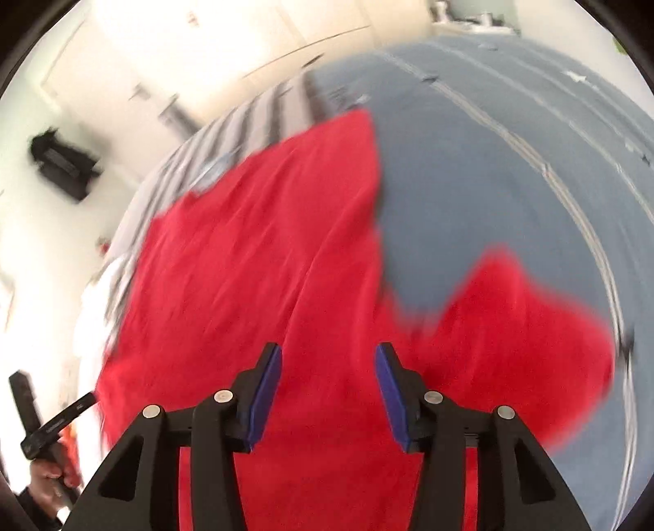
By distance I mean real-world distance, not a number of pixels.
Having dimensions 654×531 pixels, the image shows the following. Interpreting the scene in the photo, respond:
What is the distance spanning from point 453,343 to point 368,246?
0.397 ft

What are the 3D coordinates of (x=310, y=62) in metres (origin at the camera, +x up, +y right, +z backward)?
(1.295, -0.092, -1.094)

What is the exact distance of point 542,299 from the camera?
14.1 cm

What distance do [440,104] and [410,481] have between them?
0.482 metres

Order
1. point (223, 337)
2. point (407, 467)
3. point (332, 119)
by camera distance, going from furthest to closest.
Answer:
point (332, 119) → point (223, 337) → point (407, 467)

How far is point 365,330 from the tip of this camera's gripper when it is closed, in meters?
0.075

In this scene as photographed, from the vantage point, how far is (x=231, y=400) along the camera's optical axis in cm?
7.2

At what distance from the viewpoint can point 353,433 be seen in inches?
6.20

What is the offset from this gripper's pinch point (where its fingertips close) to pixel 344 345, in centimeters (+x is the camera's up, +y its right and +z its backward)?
(-1.7, 1.4, -7.0)

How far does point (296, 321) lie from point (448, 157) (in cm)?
25.5

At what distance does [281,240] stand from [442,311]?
0.630 ft

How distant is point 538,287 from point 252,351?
0.267 metres

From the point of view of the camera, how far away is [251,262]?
0.970ft

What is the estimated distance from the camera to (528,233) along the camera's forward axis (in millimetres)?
172

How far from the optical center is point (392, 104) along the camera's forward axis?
0.355 meters

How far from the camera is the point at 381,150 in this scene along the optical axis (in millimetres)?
301

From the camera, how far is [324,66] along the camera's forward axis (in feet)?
2.005

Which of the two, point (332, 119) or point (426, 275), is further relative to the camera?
point (332, 119)

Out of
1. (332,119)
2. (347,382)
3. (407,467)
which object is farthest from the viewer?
(332,119)

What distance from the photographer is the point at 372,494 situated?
127 millimetres

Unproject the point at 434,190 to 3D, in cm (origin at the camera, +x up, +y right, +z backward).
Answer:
(9.5, 11.6, -24.1)

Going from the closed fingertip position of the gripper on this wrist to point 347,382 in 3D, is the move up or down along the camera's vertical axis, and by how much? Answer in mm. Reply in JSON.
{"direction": "down", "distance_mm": 43}

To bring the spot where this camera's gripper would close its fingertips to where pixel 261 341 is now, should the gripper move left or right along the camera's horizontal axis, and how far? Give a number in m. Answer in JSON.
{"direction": "left", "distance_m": 0.064}

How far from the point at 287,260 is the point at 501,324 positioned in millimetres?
214

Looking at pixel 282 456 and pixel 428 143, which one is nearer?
pixel 282 456

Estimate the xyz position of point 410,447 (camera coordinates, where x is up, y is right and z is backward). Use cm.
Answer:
(-5.3, 2.6, -6.3)

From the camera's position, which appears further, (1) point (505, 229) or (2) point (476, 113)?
(2) point (476, 113)
